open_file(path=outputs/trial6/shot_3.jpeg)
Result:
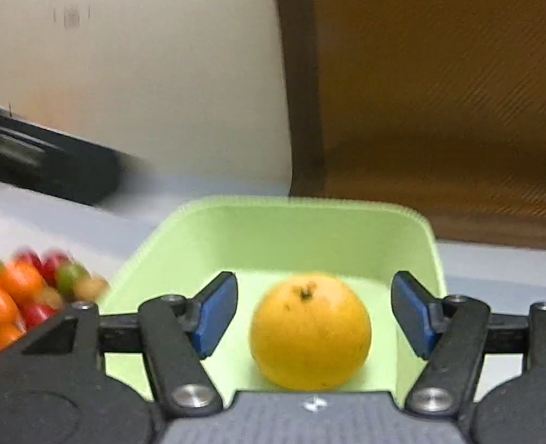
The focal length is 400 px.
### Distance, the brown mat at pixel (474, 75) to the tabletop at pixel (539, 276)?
0.180 m

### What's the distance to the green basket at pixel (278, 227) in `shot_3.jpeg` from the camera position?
0.250 m

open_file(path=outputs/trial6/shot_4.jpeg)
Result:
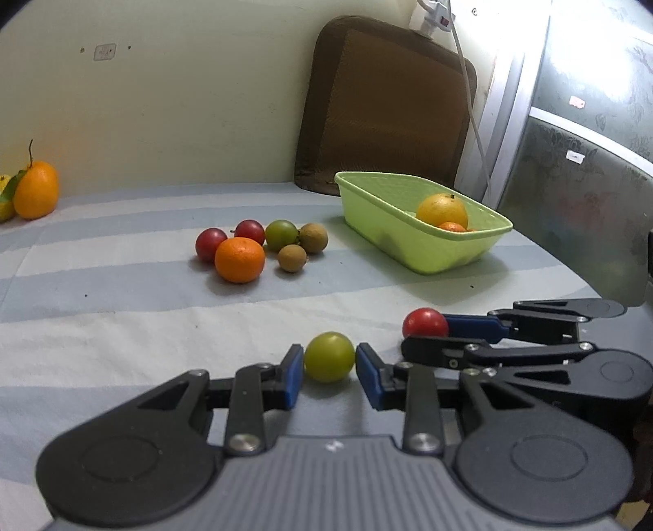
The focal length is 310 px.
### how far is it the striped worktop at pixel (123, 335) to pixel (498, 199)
0.705 m

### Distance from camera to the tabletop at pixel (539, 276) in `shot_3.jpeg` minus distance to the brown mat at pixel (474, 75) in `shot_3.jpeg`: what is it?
-0.066 m

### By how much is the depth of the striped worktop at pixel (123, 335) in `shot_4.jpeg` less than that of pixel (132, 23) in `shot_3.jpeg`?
0.271 m

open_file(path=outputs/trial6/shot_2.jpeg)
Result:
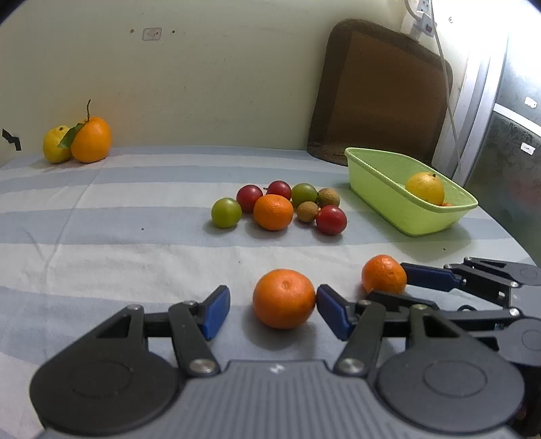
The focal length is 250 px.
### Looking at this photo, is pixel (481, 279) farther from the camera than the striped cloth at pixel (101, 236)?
nope

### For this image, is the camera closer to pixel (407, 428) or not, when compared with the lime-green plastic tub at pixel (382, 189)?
yep

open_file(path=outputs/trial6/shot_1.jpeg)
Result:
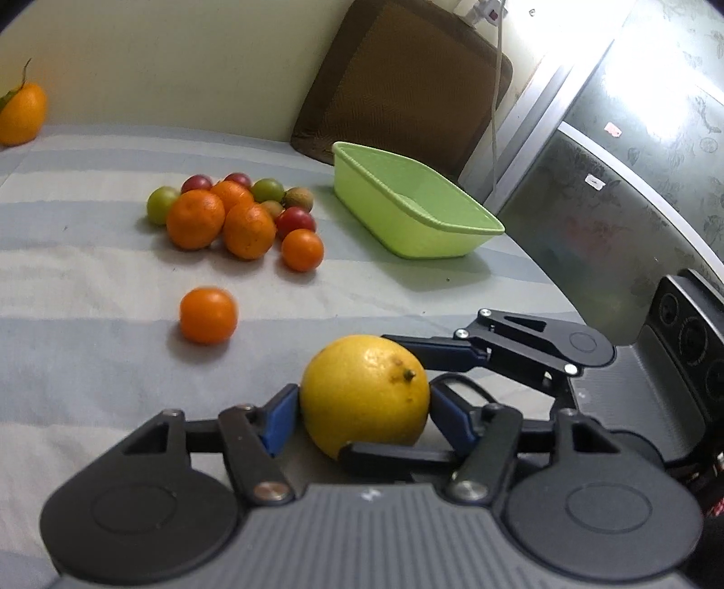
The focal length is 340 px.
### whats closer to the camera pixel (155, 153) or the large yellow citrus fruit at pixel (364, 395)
the large yellow citrus fruit at pixel (364, 395)

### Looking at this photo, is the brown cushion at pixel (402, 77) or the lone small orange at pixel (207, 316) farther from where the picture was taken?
the brown cushion

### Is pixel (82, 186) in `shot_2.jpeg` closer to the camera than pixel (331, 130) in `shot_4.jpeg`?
yep

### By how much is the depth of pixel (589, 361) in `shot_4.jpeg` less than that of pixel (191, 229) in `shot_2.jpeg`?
0.125 m

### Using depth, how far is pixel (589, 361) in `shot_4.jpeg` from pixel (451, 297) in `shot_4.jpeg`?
0.160 m

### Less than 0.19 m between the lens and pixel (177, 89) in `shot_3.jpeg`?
nope

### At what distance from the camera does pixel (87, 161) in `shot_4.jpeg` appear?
0.311 m

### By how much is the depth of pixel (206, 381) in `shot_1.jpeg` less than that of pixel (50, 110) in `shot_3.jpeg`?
0.404 m

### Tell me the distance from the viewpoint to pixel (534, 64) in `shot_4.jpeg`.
0.418 m

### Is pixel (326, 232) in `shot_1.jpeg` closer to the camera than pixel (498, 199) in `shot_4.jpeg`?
yep

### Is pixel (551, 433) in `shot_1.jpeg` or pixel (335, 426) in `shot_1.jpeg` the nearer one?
pixel (551, 433) in `shot_1.jpeg`

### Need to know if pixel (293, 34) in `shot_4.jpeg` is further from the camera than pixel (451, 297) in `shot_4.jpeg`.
yep

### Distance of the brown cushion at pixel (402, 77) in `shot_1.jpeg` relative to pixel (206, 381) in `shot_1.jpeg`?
0.516 m

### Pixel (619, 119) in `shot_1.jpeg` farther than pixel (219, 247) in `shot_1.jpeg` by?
0.207 m

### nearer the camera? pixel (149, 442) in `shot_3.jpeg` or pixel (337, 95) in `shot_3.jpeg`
pixel (149, 442) in `shot_3.jpeg`

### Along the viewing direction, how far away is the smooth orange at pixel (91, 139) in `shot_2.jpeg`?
0.299 m

